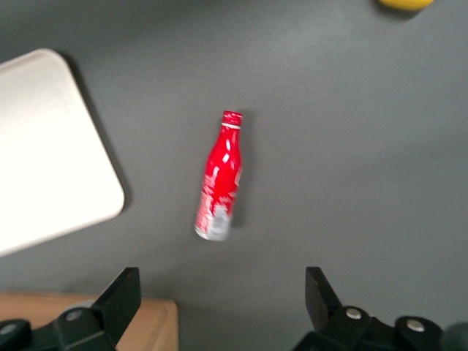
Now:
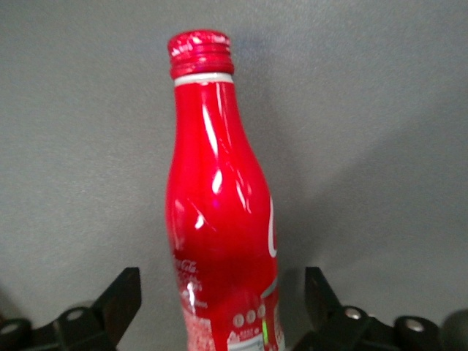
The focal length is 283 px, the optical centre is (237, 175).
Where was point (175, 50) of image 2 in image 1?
[225, 115]
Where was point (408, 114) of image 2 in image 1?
[294, 153]
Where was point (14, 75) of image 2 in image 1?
[162, 100]
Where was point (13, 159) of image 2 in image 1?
[151, 129]
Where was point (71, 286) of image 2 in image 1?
[156, 182]
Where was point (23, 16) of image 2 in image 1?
[173, 82]
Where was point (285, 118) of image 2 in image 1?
[253, 143]
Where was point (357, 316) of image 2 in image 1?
on the gripper
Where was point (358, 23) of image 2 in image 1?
[285, 119]
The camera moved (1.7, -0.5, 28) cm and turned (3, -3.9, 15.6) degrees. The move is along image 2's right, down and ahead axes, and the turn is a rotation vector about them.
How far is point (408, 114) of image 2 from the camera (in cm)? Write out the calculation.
Match in image 1: (294, 153)
Lens distortion: small
Without the rotation = (294, 153) rotated by (-3, 3.9, -15.6) degrees = (308, 150)
Shift in x = 308 - 408 = -100 px
Pixels from centre = 308 - 237 = 71 px
Depth = (focal length × move right - pixels from centre × move ahead) / shift = (283 × 1.7 - 71 × 28) / (-100) = (481.1 - 1988) / (-100) = -1506.9 / (-100) = 15.1 cm
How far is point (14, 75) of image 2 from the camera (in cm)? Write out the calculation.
Match in image 1: (162, 100)
Lens distortion: small
Without the rotation = (162, 100) rotated by (-3, 3.9, -15.6) degrees = (168, 136)
Shift in x = 168 - 14 = 154 px
Pixels from centre = 168 - 237 = -69 px
Depth = (focal length × move right - pixels from centre × move ahead) / shift = (283 × 1.7 - (-69) × 28) / 154 = (481.1 - (-1932)) / 154 = 2413.1 / 154 = 15.7 cm
